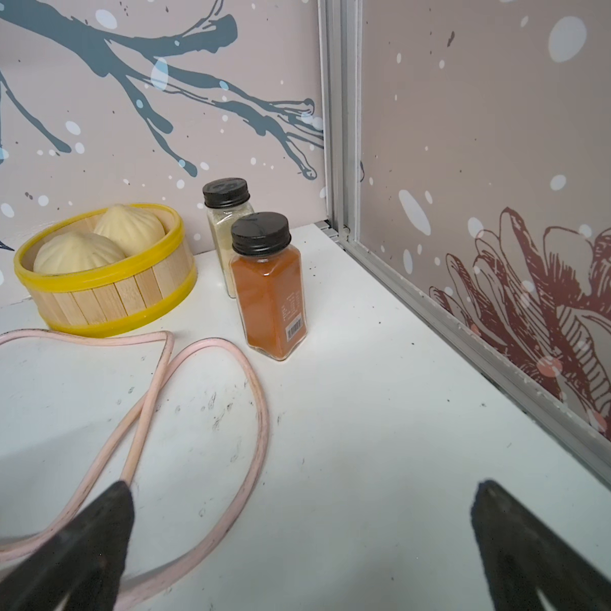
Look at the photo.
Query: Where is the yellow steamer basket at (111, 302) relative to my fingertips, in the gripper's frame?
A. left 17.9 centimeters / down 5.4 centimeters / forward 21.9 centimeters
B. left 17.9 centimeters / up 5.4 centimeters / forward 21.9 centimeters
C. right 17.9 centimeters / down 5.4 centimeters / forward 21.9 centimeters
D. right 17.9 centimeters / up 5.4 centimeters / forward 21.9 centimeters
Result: A
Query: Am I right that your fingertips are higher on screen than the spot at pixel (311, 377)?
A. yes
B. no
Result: B
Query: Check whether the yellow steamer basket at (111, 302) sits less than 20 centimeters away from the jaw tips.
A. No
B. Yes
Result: A
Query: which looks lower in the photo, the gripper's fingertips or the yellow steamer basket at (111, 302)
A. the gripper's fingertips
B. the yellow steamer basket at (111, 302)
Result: A
